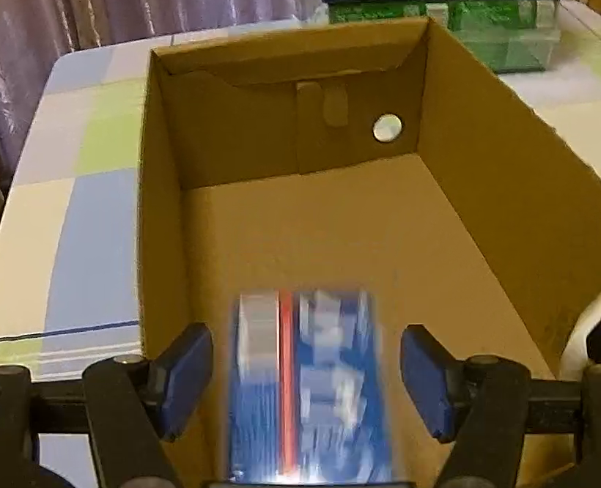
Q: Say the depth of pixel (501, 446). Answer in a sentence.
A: It's roughly 71 mm from the lens.
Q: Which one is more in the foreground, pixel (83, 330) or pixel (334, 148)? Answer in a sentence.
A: Pretty sure it's pixel (83, 330).
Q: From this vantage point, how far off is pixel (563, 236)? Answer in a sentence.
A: The camera is 274 mm from pixel (563, 236).
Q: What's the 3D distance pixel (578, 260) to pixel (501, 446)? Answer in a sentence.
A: The distance is about 226 mm.
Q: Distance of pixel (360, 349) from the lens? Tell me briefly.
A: Close to 146 mm.
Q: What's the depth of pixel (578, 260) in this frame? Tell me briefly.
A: Close to 263 mm.
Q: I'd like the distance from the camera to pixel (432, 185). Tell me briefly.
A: Looks like 437 mm.
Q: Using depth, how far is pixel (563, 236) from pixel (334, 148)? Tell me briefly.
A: Estimated: 217 mm.
